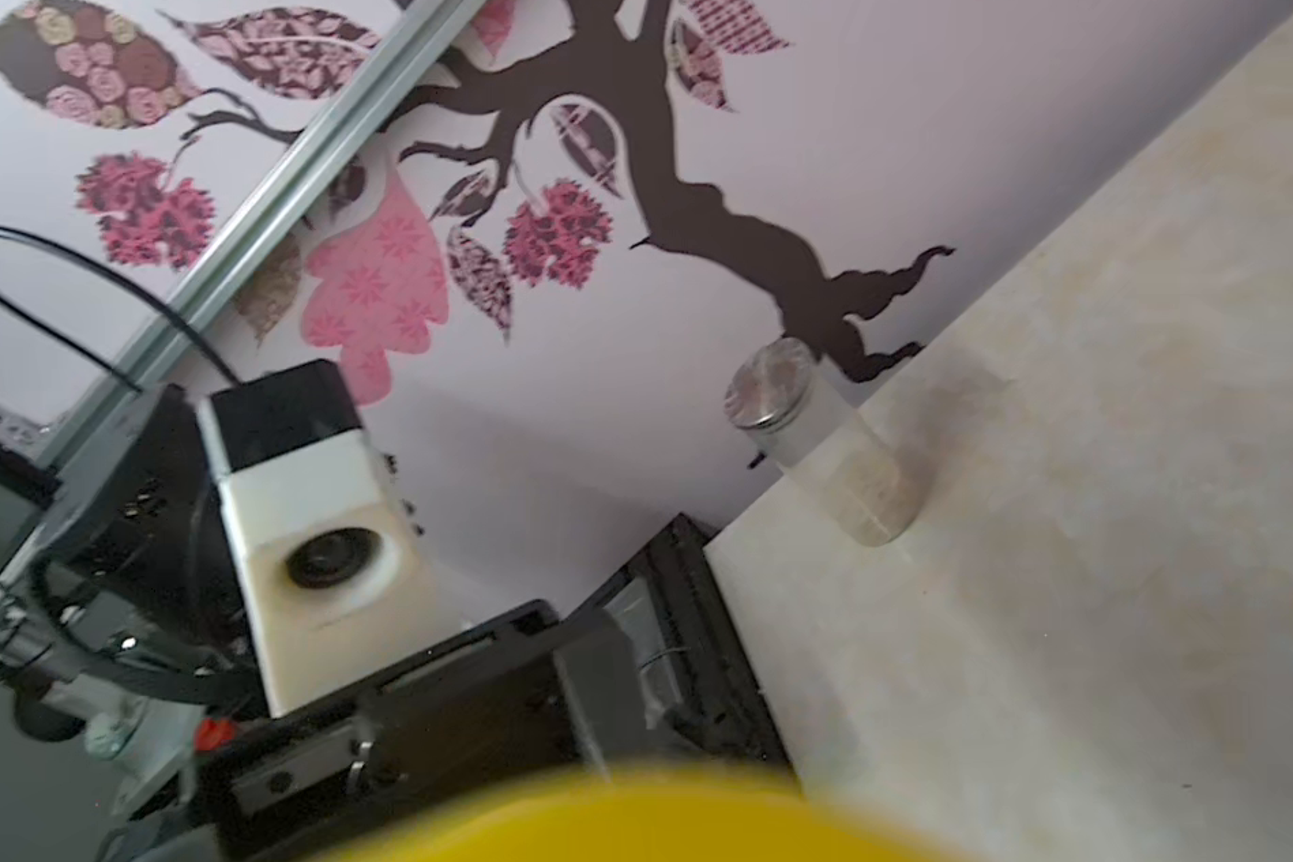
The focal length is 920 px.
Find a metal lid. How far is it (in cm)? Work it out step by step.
Pixel: (777, 373)
Opposite edges: (733, 423), (808, 348)
Apparent size = sqrt((808 - 733)**2 + (423 - 348)**2) = 106 px
Physical size ~ 7.0 cm
Depth = focal length * physical size / apparent size = 920 * 7.0 / 106 = 60.8 cm
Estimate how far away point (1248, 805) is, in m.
0.440
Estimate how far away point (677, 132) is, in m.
0.698
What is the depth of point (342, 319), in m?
0.702
